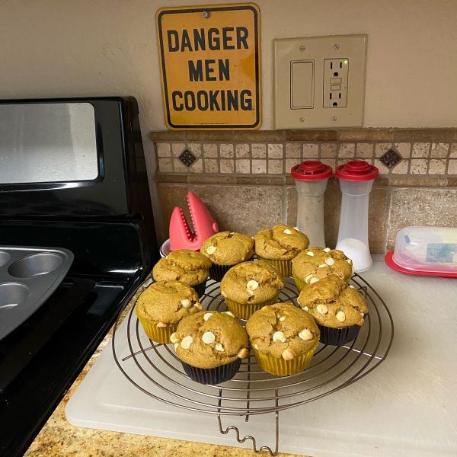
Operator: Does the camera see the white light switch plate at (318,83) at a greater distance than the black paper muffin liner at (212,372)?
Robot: yes
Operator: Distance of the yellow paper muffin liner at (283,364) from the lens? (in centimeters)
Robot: 70.2 cm
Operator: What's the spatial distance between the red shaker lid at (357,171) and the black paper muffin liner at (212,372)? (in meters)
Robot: 0.325 m
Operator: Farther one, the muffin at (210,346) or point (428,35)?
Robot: point (428,35)
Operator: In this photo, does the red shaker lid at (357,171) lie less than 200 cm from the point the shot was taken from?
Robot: yes
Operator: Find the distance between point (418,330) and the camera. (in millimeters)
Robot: 793 mm
